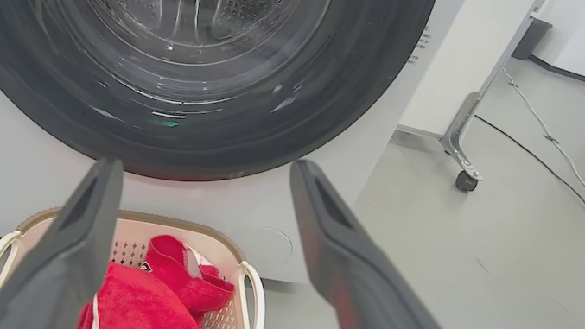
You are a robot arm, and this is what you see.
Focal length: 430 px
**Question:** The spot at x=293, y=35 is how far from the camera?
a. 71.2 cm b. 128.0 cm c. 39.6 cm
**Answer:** c

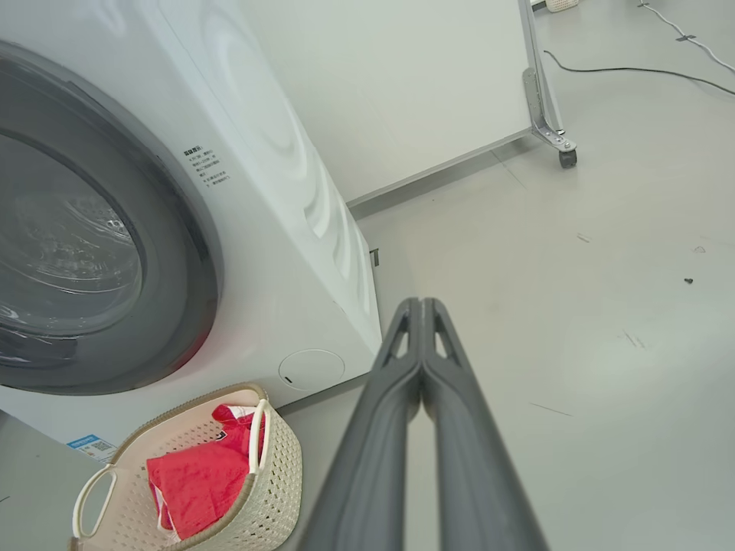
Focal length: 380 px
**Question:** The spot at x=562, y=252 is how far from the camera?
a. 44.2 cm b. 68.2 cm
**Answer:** b

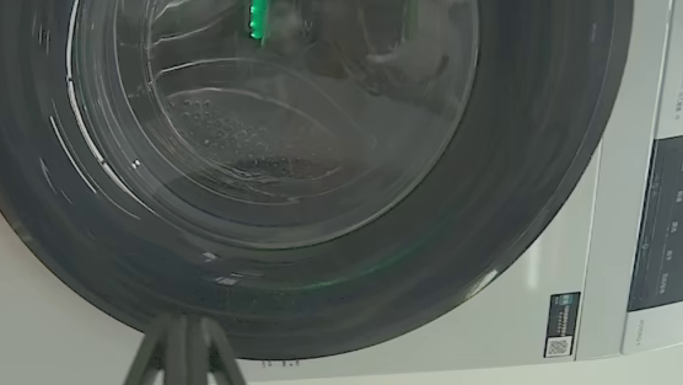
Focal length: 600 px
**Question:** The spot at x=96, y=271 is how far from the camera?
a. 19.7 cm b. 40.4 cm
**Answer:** b

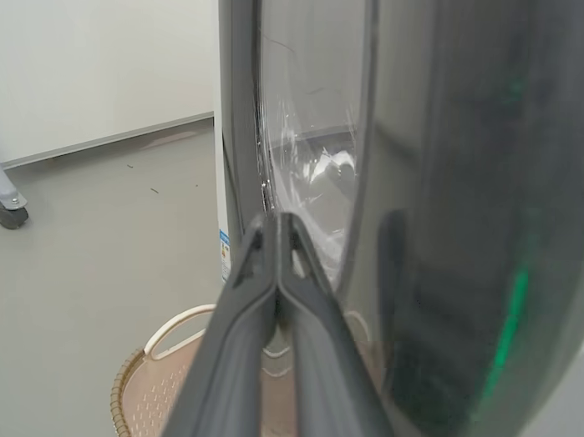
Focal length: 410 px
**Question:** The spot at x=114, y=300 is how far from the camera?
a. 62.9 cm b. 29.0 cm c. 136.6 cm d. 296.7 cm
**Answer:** a

